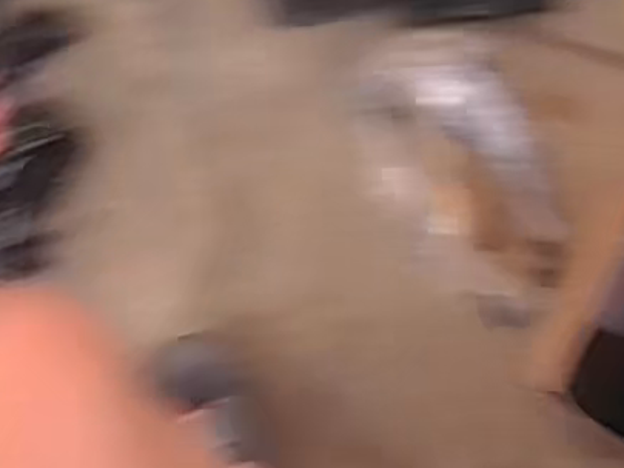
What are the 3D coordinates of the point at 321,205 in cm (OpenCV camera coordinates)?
(0.7, -2.3, 74.6)

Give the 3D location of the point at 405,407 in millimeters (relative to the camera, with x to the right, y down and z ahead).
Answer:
(71, 132, 733)

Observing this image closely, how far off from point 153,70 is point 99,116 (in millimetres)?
59

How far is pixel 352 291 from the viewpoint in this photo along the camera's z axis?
0.74 m

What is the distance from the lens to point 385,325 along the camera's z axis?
73.5 cm

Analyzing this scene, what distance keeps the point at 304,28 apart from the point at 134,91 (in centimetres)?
15.0

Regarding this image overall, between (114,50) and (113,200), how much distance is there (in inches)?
5.00

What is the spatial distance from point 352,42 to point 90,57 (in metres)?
0.22

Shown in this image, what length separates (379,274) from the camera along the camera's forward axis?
735 millimetres

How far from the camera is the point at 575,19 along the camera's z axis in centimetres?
75.7

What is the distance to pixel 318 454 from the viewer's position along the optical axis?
0.73 meters

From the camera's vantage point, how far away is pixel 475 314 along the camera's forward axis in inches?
28.62

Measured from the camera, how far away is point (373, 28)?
2.445 feet

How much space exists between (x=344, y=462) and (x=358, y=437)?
0.070 ft

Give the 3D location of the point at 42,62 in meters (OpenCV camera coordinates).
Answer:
(-0.224, -0.142, 0.763)

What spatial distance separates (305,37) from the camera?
0.75 metres

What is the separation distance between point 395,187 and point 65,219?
266mm

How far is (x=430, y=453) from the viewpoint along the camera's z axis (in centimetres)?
73.1
